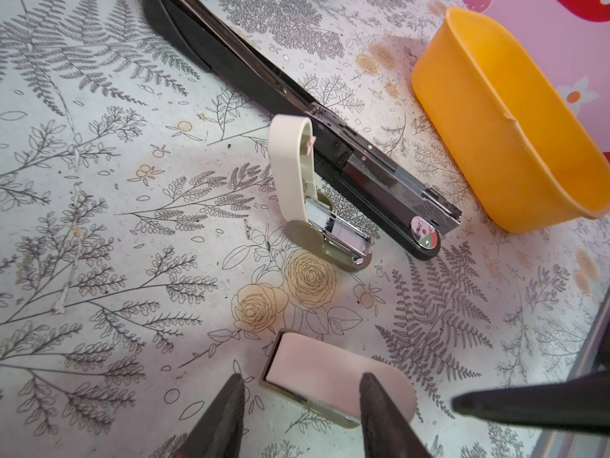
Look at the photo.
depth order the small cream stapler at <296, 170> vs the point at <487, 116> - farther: The point at <487, 116>.
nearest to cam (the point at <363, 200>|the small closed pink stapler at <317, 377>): The small closed pink stapler at <317, 377>.
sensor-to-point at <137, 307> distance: 0.126 metres.
